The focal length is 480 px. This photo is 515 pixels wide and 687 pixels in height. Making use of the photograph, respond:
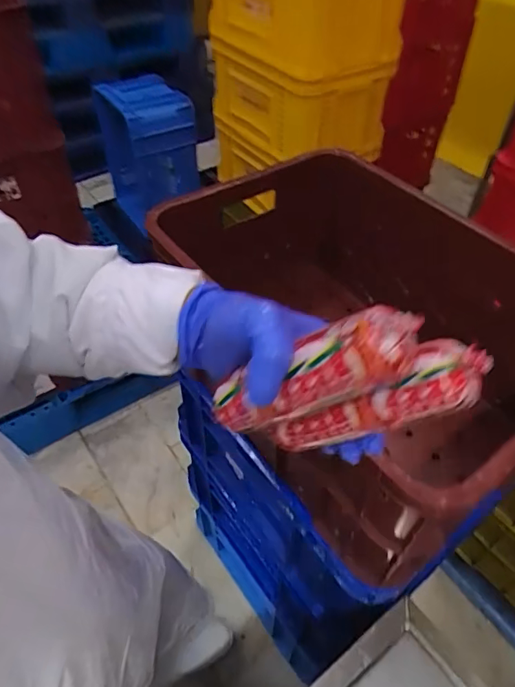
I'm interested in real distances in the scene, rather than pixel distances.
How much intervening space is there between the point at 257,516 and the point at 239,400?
1.817 ft

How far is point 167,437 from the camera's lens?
1455 mm

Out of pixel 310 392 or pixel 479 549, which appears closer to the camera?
pixel 310 392

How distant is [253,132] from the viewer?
4.463ft

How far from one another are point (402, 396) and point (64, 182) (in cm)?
96.1

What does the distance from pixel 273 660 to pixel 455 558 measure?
486mm

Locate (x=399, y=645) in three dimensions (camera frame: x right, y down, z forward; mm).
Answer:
(157, 333, 529)

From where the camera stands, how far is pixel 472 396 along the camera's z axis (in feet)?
0.844

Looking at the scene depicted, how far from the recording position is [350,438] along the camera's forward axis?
0.311 metres

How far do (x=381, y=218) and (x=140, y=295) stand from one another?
500 mm

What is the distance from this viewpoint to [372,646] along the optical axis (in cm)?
52.1

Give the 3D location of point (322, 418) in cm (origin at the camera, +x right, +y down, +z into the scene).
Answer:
(4.1, 4.7, 30.0)

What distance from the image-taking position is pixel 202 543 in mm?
1224

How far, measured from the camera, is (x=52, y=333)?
0.355 metres

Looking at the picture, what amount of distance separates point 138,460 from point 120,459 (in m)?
0.058

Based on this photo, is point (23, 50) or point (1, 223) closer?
point (1, 223)

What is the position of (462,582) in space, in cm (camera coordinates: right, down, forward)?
(50.4, 58.7, 117.9)

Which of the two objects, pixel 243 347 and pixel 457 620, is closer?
pixel 243 347

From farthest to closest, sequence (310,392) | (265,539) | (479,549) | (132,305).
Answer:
(479,549)
(265,539)
(132,305)
(310,392)

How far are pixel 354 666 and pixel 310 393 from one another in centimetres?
40.0

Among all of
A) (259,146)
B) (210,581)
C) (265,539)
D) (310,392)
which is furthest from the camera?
(259,146)

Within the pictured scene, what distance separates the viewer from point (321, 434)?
0.305m

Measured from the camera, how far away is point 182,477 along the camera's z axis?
1387mm
